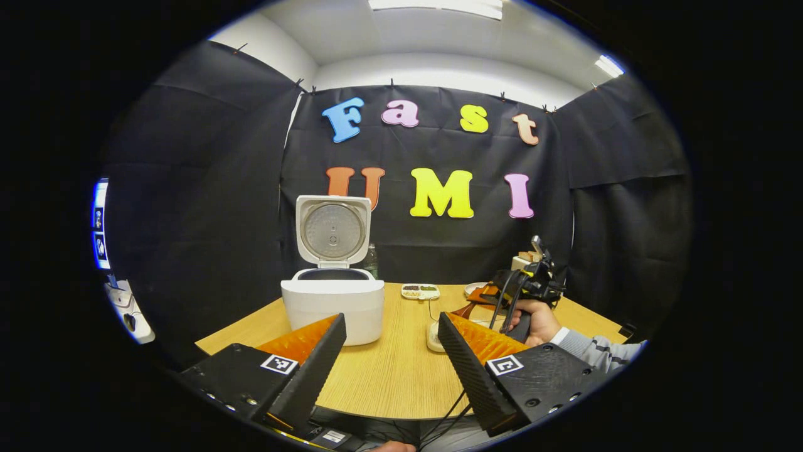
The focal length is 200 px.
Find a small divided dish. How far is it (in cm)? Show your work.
Pixel: (420, 290)
Opposite edges: (401, 292), (440, 292)
Size in pixels = 440 - 401 = 39 px
Real size ≈ 15.4 cm
Depth = focal length * real size / size in pixels = 200 * 15.4 / 39 = 79.0 cm
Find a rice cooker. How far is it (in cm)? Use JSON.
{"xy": [332, 307], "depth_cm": 34.2}
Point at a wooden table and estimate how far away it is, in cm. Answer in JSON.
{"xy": [389, 376], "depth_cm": 27.3}
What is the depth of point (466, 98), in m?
0.952
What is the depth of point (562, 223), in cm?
84.8
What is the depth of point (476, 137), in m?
0.959
